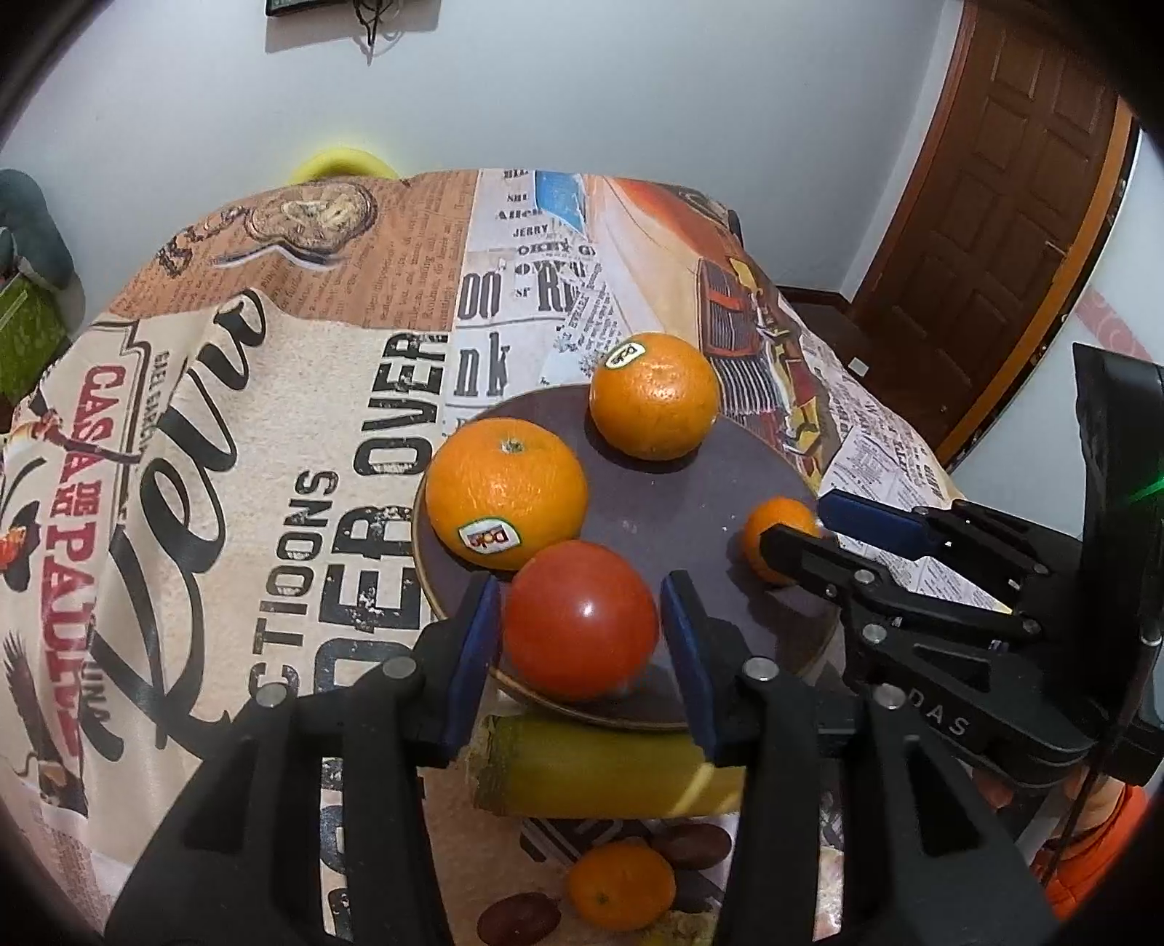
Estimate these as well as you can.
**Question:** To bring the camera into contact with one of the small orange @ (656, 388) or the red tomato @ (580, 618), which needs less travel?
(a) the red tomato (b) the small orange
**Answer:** a

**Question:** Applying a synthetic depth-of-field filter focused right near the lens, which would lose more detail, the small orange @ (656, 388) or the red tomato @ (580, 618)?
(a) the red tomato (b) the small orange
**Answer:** b

